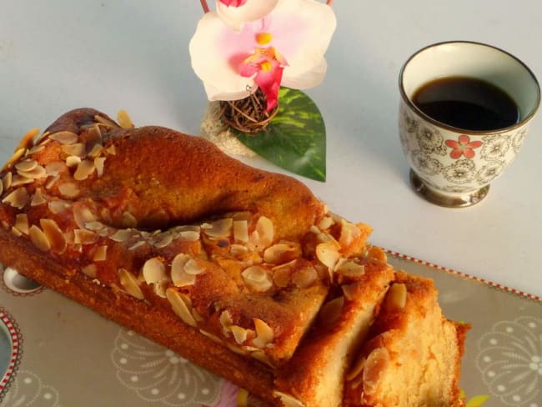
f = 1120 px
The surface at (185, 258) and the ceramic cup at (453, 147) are 6.4 in apart.
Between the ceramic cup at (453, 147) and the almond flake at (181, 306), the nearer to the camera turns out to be the almond flake.
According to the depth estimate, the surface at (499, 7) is 29.2 in from the camera.
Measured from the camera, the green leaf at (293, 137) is 24.7 in away.
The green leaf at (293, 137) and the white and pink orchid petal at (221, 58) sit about 2.8 in from each other.
